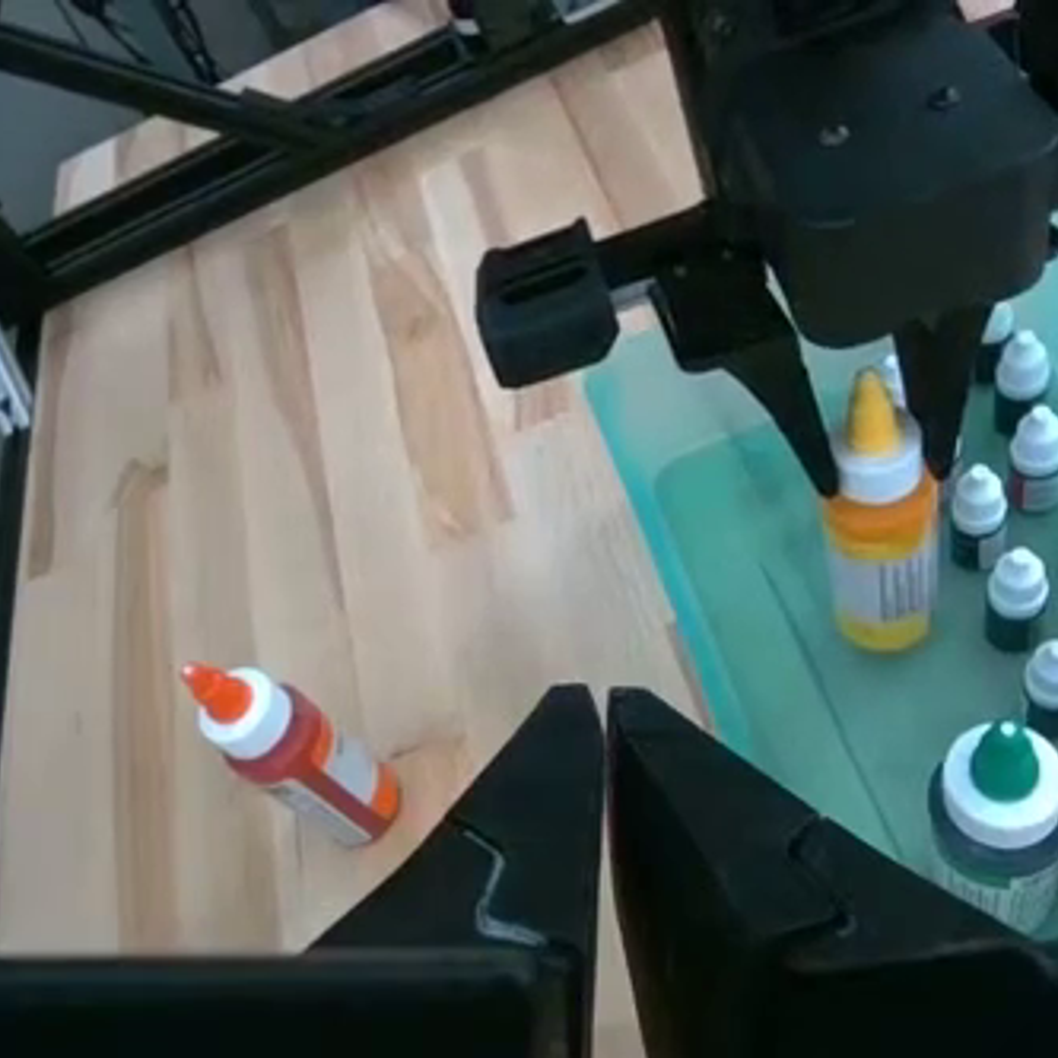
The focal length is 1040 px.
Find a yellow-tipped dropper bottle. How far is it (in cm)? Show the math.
Position in the image: (878, 544)
Edges: (824, 509), (938, 509)
Size in the image = 938 − 824 = 114 px
Real size ≈ 3.4 cm
Depth = focal length × real size / size in the image = 1040 × 3.4 / 114 = 31.0 cm
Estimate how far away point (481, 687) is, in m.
0.42
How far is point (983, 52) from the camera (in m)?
0.19
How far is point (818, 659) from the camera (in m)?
0.38
